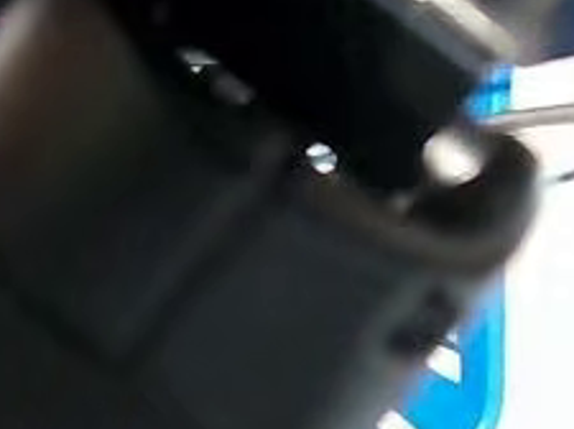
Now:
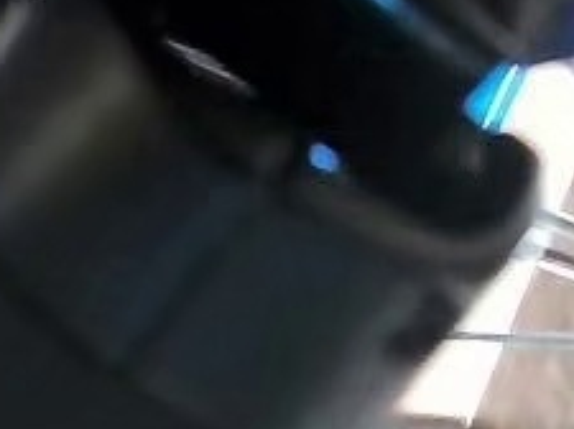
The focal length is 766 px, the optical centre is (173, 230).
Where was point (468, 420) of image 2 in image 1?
out of view
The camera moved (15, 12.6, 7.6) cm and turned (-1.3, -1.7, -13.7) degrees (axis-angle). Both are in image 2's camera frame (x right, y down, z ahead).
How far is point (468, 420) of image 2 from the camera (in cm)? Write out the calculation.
Match in image 1: out of view, so can't triangulate
Depth ≈ 74.3 cm
